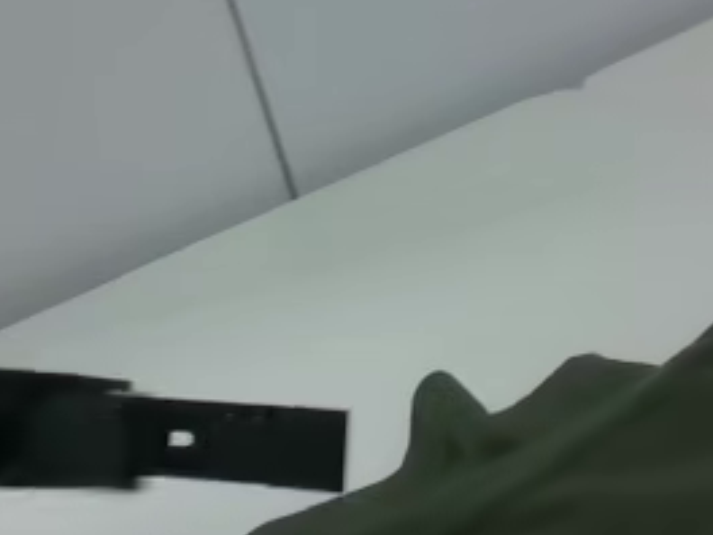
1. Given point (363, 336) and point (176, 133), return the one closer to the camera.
point (363, 336)
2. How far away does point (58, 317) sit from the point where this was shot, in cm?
83
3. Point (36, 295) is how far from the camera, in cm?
85
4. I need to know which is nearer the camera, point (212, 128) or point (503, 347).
point (503, 347)
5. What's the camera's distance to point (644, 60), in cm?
91
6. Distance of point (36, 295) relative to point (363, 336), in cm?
24
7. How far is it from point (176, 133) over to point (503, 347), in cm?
28
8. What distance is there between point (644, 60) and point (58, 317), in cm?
35
